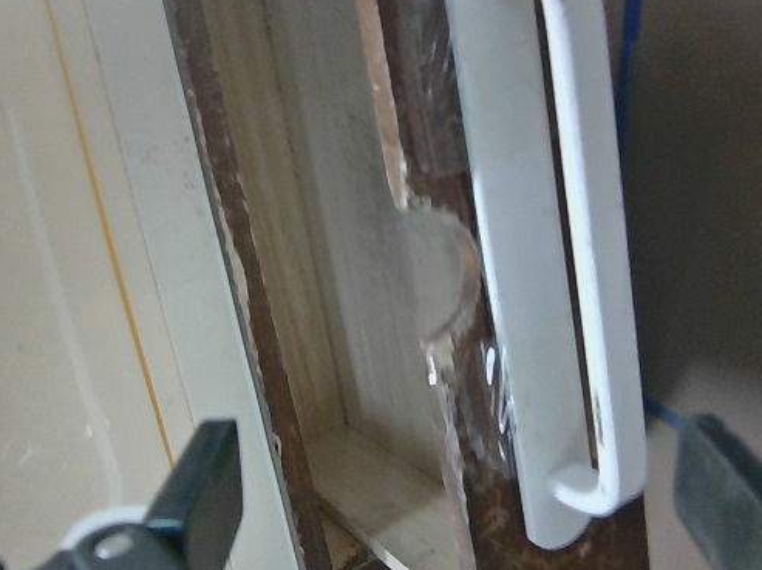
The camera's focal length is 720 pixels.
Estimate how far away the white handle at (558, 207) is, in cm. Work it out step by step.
Physical size ≈ 3.8 cm
Opposite edges: (478, 219), (621, 198)
Size in the image = √((621 − 478)² + (219 − 198)²) = 145 px
Distance from the camera = focal length × physical size ÷ size in the image = 720 × 3.8 ÷ 145 = 18.9 cm
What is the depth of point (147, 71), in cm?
27.0
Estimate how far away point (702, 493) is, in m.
0.127
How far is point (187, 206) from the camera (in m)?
0.281
